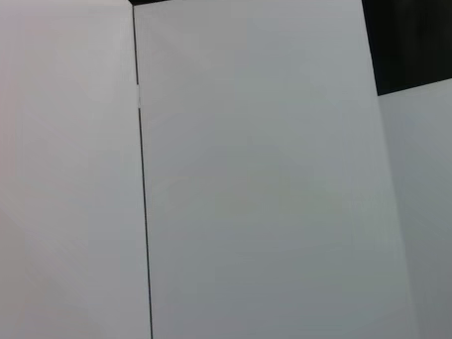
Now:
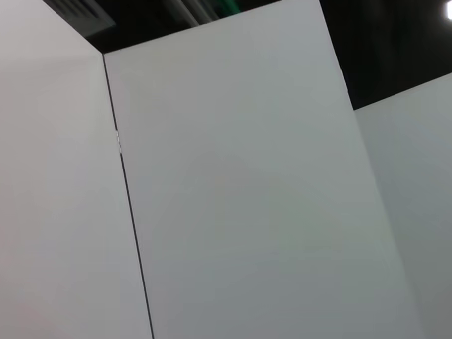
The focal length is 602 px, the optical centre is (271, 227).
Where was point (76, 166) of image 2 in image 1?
[95, 115]
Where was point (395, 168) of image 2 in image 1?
[408, 160]
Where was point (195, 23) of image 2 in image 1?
out of view
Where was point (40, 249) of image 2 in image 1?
[51, 193]
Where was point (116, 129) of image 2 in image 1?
[137, 83]
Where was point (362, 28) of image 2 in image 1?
[389, 14]
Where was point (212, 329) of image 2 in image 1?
[209, 295]
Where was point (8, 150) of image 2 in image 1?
[31, 89]
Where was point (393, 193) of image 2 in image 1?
[401, 185]
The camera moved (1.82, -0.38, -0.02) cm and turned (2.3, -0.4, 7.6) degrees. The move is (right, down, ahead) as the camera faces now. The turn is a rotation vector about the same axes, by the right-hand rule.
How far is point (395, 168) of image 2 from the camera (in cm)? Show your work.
Same point in image 1: (408, 160)
Lens distortion: small
Without the rotation = (408, 160) rotated by (-2.3, 0.4, -7.6) degrees = (403, 166)
Parallax in x = 403 - 395 = 8 px, too small to triangulate
Depth by eye ≈ 153.1 cm
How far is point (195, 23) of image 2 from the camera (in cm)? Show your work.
Same point in image 1: out of view, so can't triangulate
Depth by eye ≈ 305.2 cm
